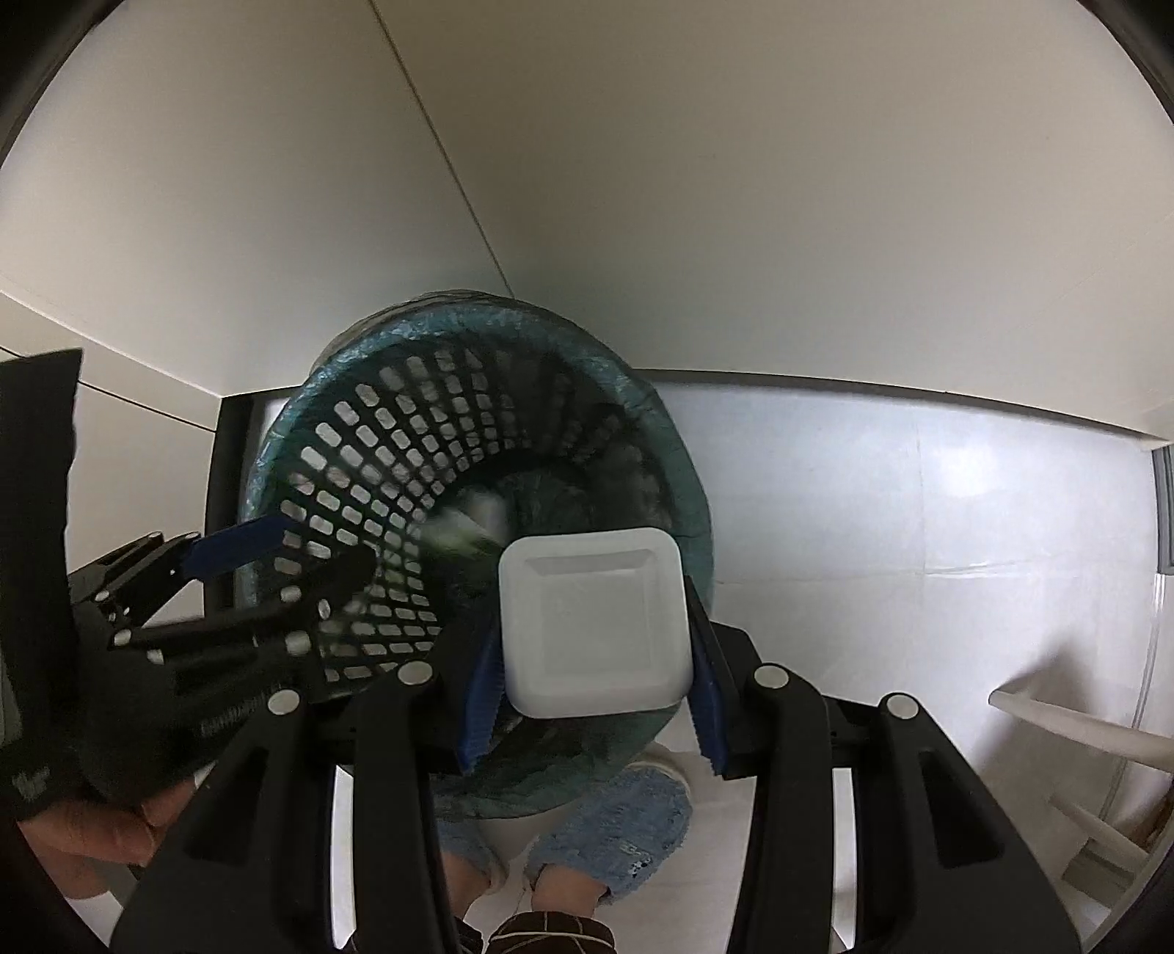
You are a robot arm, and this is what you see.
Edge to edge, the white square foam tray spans 39 mm.
